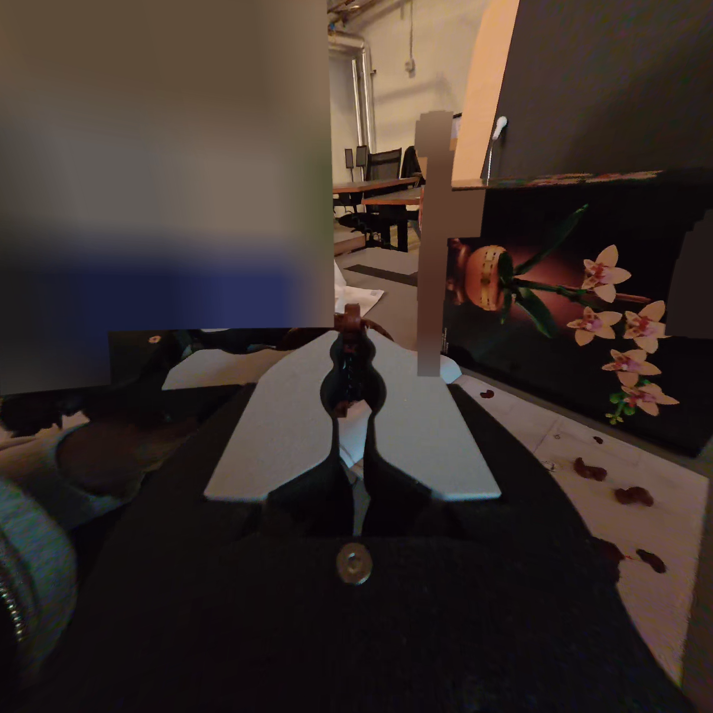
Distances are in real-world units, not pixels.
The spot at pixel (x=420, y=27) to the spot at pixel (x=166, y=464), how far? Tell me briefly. Somewhere around 610 centimeters.
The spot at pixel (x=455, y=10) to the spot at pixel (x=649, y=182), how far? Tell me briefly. Somewhere around 561 centimeters.
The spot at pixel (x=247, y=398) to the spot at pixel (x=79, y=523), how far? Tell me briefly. Somewhere around 21 centimeters.
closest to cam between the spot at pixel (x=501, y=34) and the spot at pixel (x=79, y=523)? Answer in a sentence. The spot at pixel (x=79, y=523) is closest.
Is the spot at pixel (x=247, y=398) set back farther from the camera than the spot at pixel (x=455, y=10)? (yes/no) No.
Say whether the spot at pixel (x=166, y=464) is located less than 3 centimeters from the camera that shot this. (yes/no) No.
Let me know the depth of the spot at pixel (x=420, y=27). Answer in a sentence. I'd say 408 centimeters.
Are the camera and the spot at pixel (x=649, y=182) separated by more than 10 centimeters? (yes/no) Yes.
